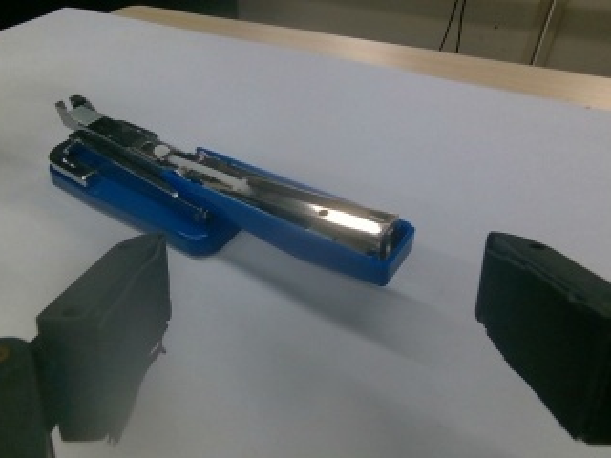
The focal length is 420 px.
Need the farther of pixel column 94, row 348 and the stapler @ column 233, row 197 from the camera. the stapler @ column 233, row 197
